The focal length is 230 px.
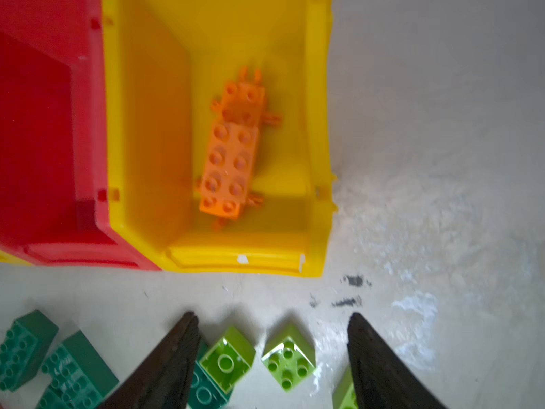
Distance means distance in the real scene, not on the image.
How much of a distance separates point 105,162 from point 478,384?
299 mm

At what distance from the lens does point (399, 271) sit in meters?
0.18

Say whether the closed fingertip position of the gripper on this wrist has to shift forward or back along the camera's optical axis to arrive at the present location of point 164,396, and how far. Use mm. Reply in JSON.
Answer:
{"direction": "back", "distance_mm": 25}

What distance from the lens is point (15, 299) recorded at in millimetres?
244

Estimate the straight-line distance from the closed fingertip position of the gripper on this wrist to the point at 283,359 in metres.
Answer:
0.11

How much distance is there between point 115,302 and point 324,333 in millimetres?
199

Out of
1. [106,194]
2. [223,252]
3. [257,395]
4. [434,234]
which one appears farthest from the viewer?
[257,395]

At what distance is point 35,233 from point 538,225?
0.39 meters

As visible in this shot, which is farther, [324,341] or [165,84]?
[324,341]

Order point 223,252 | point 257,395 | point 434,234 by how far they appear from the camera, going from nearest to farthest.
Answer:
1. point 223,252
2. point 434,234
3. point 257,395

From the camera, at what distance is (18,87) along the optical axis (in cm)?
17.5

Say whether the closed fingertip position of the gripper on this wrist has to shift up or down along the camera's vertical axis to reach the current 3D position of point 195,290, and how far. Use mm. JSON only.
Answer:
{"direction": "down", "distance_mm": 24}

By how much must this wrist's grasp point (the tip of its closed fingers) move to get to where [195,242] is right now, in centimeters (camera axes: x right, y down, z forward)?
(-5.4, -2.4, 6.9)

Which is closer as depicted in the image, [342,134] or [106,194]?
[106,194]

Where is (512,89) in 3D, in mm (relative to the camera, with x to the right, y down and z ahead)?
(173, -78, 165)

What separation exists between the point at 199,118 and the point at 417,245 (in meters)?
0.20

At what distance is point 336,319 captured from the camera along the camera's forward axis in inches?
7.60

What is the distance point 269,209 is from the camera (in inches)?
7.57

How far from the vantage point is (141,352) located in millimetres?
223

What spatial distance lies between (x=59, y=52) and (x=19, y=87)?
43 millimetres

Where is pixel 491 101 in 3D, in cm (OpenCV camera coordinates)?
(16.0, -7.1, 16.7)

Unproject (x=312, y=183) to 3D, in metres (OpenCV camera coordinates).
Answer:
(0.020, -0.010, 0.113)

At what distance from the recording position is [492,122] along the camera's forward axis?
0.551 feet

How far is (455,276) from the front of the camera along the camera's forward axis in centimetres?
17.7

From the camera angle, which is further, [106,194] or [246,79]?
[246,79]

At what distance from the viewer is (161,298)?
0.711ft

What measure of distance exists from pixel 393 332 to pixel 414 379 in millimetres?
144
